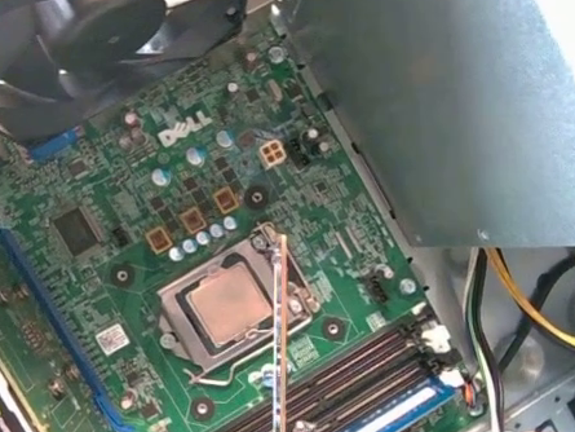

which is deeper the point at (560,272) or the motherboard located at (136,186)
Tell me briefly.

It would be the point at (560,272).

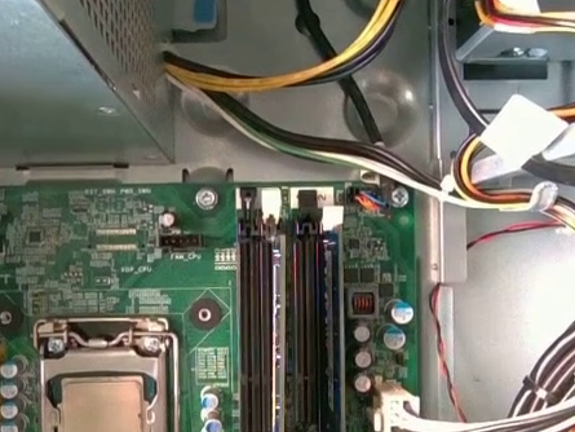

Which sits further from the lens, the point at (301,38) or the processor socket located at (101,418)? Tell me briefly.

The more distant is the point at (301,38).

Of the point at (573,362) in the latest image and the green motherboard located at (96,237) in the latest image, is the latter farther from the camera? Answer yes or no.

Yes

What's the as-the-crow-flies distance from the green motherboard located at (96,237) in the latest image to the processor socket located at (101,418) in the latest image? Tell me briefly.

Around 2.6 inches, point to point.

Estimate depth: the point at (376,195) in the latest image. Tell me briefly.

About 7.5 inches.

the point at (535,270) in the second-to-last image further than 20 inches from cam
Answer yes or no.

No

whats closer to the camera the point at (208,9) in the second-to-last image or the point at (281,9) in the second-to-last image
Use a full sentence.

The closer one is the point at (208,9) in the second-to-last image.

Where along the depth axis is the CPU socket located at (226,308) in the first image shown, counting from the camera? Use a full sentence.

The camera is 9.5 inches from the CPU socket located at (226,308) in the first image shown.

